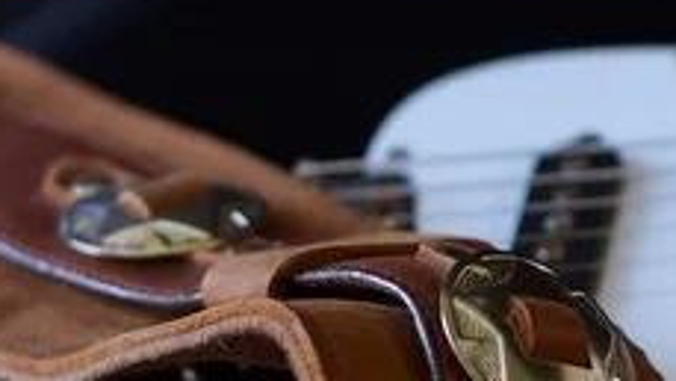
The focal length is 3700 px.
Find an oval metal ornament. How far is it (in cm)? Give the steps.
Pixel: (163, 225)
Edge pixels: (60, 231), (264, 217)
Span in the image = √((264 - 60)² + (231 - 217)²) = 204 px
Physical span ≈ 3.5 cm
Depth = focal length · physical span / span in the image = 3700 · 3.5 / 204 = 63.5 cm
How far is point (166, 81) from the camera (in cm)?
72.3
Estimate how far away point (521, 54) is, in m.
0.723
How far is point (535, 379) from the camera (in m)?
0.544
